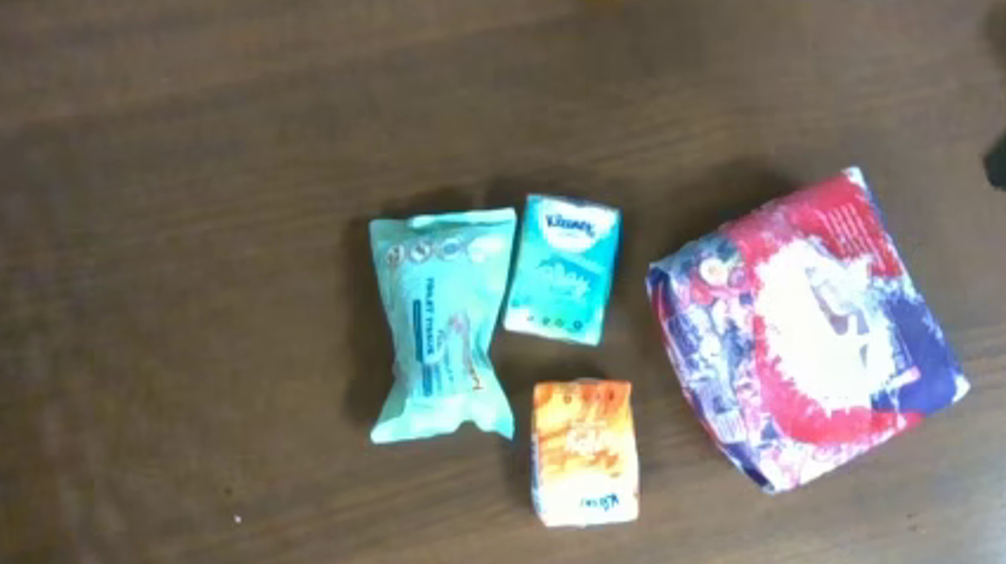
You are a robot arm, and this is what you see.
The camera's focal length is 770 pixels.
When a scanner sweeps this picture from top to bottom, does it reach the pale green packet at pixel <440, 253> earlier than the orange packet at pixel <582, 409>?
Yes

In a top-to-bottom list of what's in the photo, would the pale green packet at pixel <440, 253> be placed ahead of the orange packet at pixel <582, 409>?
Yes

